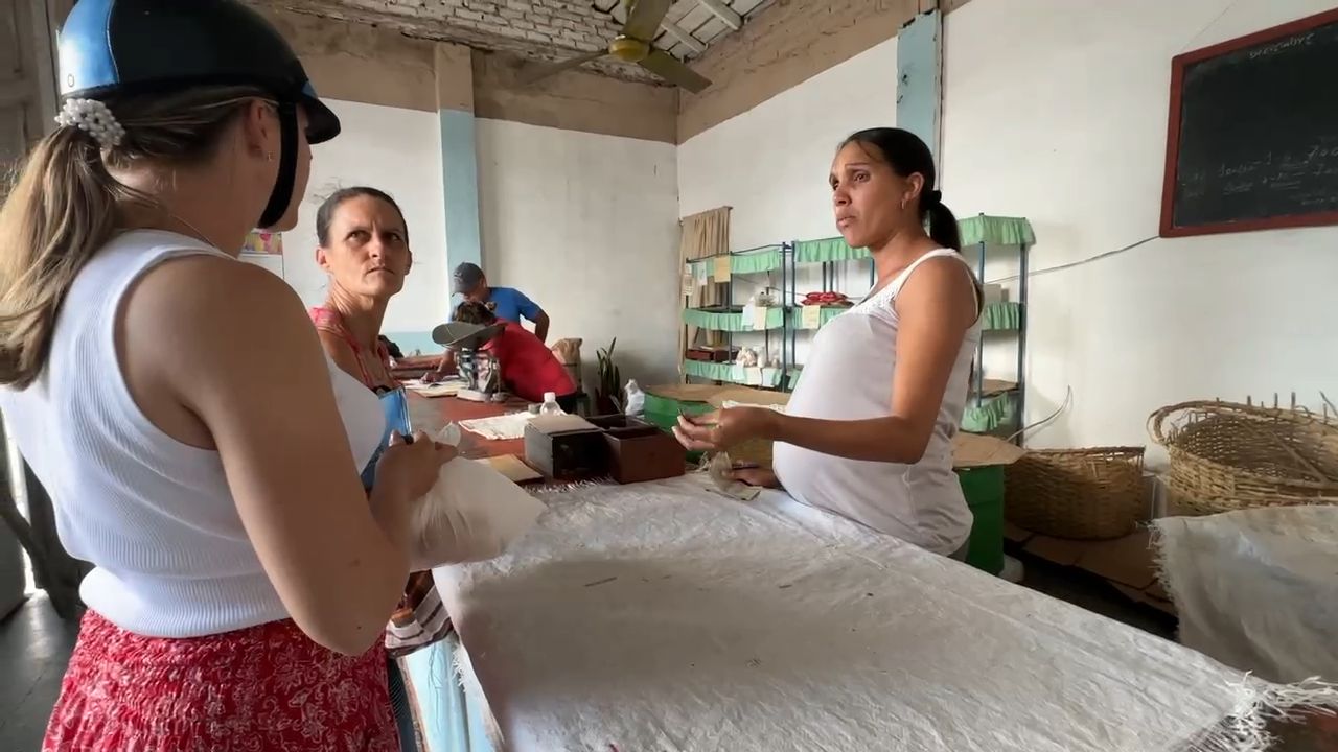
Of the wicker basket at (x=1076, y=491) and the wooden box at (x=640, y=450), the more remote from the camera is the wicker basket.
